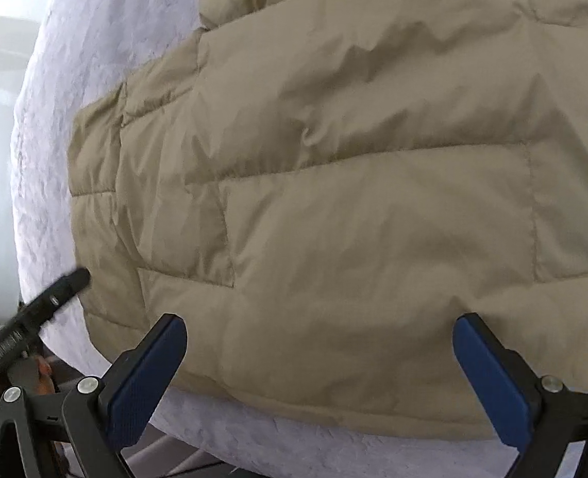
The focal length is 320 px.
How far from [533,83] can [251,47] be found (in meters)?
0.158

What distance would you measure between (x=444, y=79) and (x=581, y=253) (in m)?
0.102

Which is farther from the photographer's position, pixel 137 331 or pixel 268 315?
pixel 137 331

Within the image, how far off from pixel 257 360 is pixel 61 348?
1.603 feet

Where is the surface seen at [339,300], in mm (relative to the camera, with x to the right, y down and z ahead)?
(21, 29, 148)

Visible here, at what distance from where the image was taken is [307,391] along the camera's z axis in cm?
16.0

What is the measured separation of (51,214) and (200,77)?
1.346 ft

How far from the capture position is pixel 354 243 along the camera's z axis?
14.3 cm

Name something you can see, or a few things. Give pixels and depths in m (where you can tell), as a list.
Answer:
- tan quilted puffer jacket (378, 183): 0.137 m
- pale lilac plush bed cover (33, 195)

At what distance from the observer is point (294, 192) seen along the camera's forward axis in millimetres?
157

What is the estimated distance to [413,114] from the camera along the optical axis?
12.9 cm

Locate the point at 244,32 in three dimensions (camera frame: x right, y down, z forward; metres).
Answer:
(-0.035, -0.132, 0.172)

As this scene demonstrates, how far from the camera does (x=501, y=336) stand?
11.1 cm

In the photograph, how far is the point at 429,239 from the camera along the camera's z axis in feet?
0.422

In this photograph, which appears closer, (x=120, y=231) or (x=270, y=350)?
(x=270, y=350)

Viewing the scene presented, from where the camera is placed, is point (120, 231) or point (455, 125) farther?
point (120, 231)

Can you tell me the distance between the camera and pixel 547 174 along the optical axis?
10.3 cm

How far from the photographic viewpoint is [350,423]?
16.0cm
